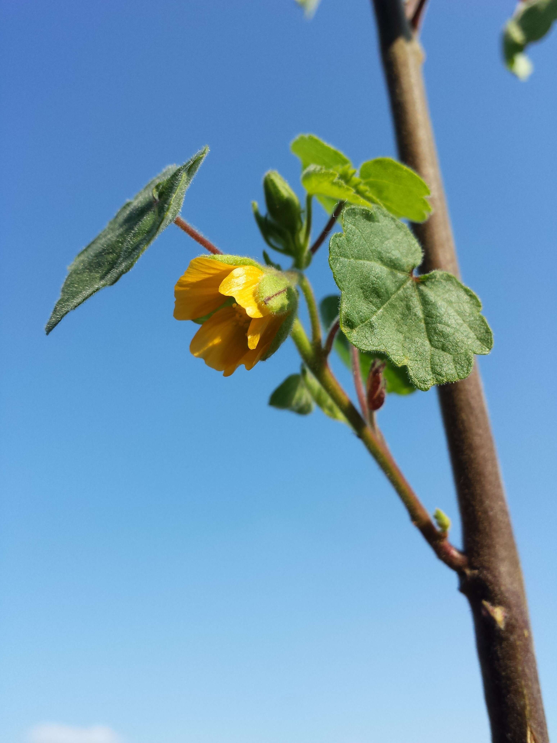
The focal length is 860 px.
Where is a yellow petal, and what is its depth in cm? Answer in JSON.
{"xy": [222, 339], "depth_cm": 16.0}
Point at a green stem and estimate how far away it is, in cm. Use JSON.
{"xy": [378, 451], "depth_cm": 16.3}
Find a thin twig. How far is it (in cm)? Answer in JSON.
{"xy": [359, 382], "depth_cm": 17.2}
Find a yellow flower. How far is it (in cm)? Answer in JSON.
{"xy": [232, 315], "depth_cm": 16.3}
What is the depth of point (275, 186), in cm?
16.3
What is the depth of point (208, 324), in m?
0.162
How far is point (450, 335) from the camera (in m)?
0.138
